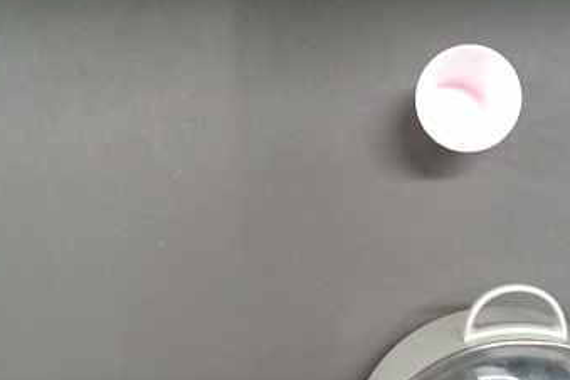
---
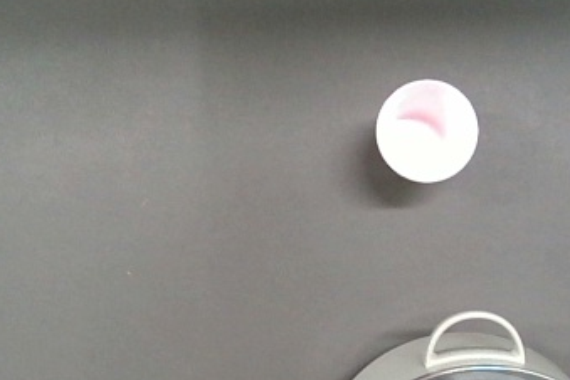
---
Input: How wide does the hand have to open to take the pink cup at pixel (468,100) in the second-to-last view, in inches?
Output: around 3 inches
